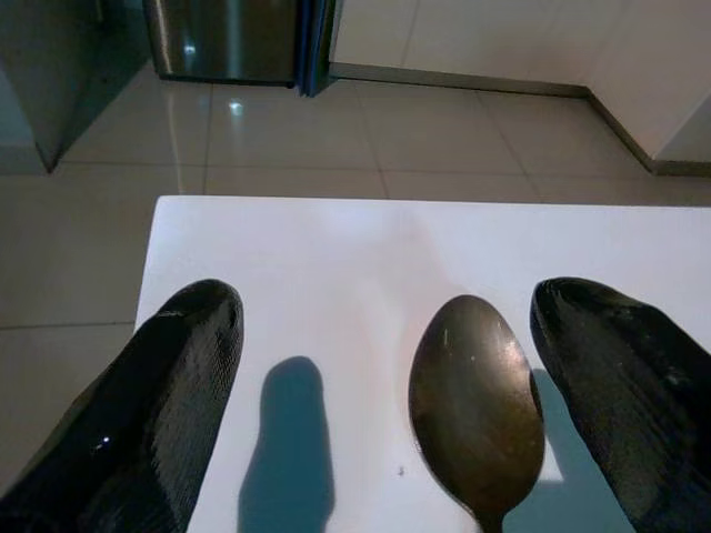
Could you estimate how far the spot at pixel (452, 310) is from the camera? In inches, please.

5.8 in

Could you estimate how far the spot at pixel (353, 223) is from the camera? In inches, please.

7.4 in

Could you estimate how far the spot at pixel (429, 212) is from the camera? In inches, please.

7.8 in

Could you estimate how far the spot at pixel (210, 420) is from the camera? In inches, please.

3.1 in

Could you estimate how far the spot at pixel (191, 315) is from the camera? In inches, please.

2.9 in

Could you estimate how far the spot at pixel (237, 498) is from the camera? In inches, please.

4.5 in

